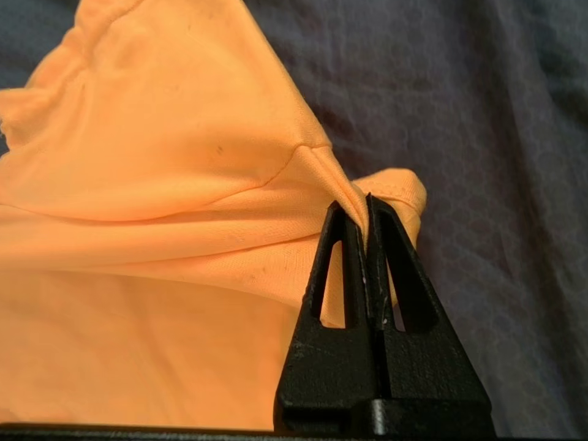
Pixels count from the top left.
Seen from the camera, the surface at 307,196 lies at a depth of 137 mm.
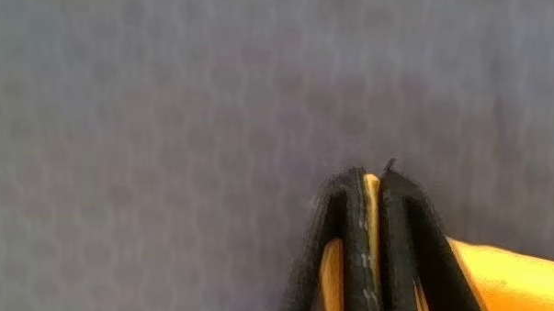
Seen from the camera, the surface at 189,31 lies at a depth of 127 mm.
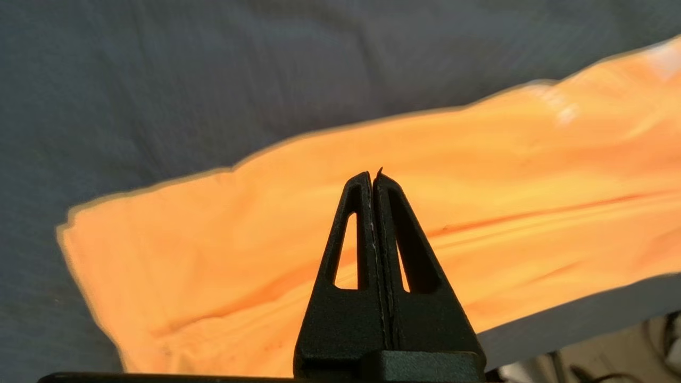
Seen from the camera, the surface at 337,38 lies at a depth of 196 mm.
